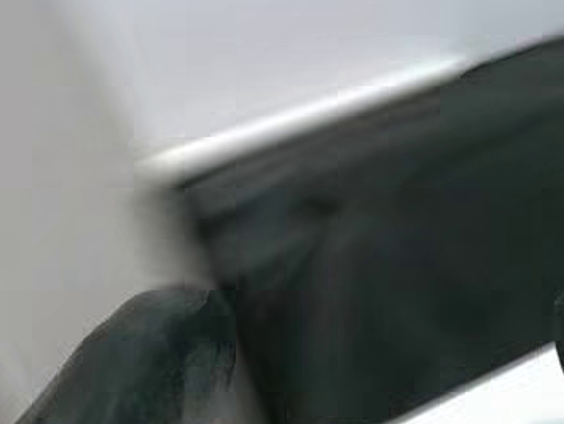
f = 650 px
If I'm looking through this camera, how far away is pixel x=69, y=389? In millimeters, please. Digits only.
67
Distance of pixel x=145, y=319 relative to pixel x=48, y=423? In millimeters, please. Digits only.
20
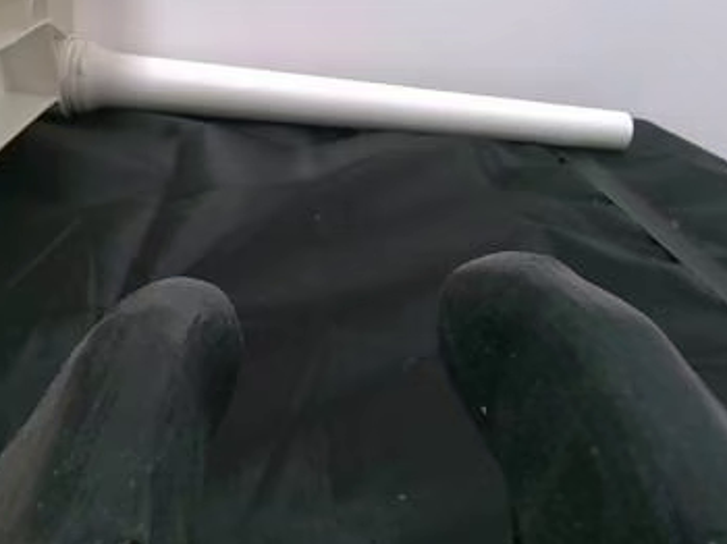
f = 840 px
If I'm looking through this camera, how far away is pixel x=582, y=86? In millimeters, please. Digits only.
556
Distance of pixel x=11, y=235 relative to pixel x=555, y=214? In millimeters, please. Digits only.
265
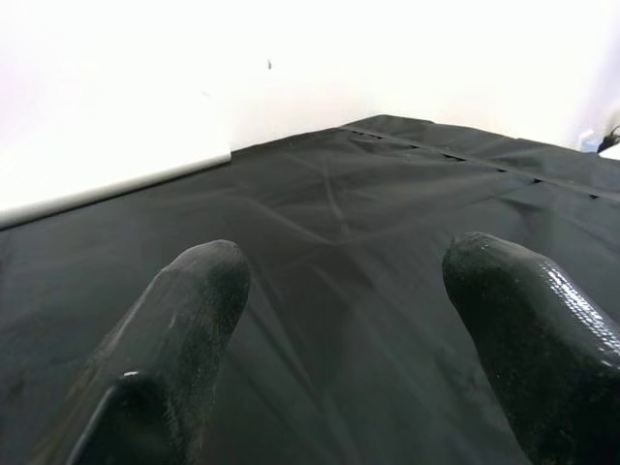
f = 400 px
If I'm looking through this camera, how far away is pixel x=20, y=397? In millimeters, please. Digits only.
193
Distance of pixel x=447, y=262 relative to pixel x=531, y=377? In millimeters, please. Digits only.
37
